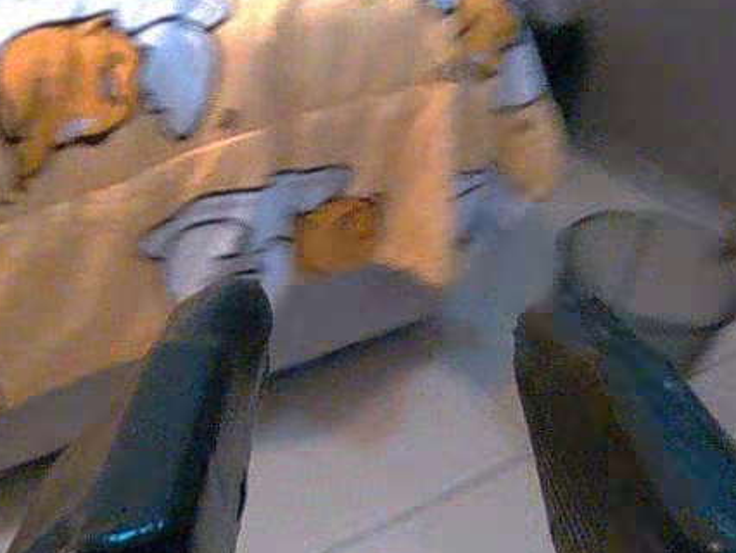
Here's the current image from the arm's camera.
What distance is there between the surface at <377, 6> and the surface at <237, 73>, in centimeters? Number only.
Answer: 14.9
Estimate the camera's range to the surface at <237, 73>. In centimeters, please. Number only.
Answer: 59.2
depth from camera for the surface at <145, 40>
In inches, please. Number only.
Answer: 21.5
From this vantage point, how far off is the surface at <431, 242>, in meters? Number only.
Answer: 0.729
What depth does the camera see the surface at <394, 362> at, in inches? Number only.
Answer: 38.2
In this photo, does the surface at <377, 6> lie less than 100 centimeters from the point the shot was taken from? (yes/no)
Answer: Yes
